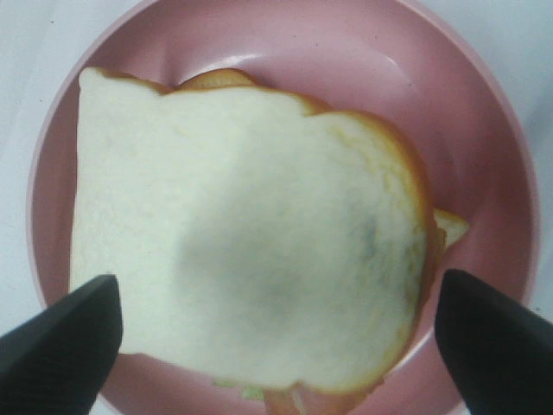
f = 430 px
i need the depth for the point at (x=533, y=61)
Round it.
0.17 meters.
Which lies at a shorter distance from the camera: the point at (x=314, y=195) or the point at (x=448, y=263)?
The point at (x=314, y=195).
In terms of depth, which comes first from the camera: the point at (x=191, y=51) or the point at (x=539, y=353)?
The point at (x=539, y=353).
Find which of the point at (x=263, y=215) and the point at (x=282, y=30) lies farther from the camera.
The point at (x=282, y=30).
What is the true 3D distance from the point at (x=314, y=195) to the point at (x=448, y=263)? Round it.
0.08 meters.
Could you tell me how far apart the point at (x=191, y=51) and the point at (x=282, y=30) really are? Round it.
0.04 meters.
